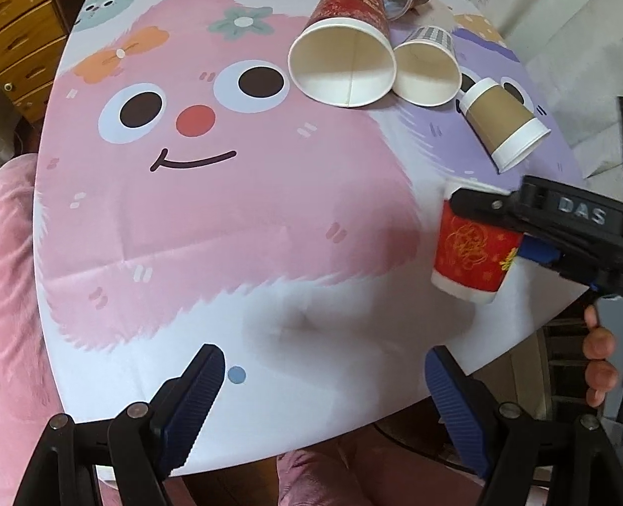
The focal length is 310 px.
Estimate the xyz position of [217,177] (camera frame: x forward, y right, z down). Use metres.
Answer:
(0.242, -0.078, -0.063)

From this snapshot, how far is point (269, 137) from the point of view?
0.258 m

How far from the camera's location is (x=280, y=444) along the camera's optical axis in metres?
0.201

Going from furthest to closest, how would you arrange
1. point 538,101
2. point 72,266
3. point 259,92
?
point 538,101
point 259,92
point 72,266

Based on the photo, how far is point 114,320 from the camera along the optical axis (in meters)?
0.201

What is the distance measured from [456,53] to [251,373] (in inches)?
19.31

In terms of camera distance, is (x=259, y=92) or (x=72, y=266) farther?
(x=259, y=92)

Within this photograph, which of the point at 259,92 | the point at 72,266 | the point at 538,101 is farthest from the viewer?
the point at 538,101

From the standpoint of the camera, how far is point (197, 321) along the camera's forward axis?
213 mm

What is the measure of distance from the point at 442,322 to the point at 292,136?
0.697ft

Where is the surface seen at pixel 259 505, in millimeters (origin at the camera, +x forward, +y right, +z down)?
(718, -179, 794)

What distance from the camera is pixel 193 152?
24.3 centimetres

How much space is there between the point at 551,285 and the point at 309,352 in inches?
11.72

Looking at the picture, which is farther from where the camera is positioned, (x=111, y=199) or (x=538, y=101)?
(x=538, y=101)

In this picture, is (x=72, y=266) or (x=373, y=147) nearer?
(x=72, y=266)

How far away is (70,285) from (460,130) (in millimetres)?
423

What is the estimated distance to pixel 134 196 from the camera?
0.740 feet

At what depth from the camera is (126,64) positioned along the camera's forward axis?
0.254m

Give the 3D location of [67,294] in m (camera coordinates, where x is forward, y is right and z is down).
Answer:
(0.196, -0.207, 0.031)

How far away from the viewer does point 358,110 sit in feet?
0.930

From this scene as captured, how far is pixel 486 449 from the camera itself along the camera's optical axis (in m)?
0.060

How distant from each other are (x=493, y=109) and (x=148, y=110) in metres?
0.356
